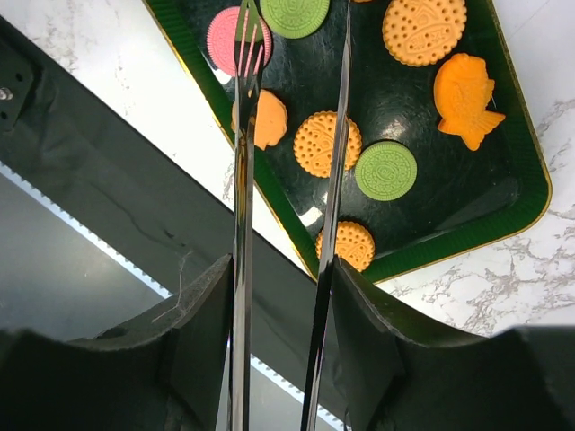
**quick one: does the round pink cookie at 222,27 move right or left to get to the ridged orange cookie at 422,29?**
Right

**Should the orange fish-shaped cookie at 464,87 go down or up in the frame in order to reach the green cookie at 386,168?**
Down

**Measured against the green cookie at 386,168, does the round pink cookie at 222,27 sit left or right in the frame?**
Left

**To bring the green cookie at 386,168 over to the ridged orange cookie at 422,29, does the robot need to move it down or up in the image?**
Up

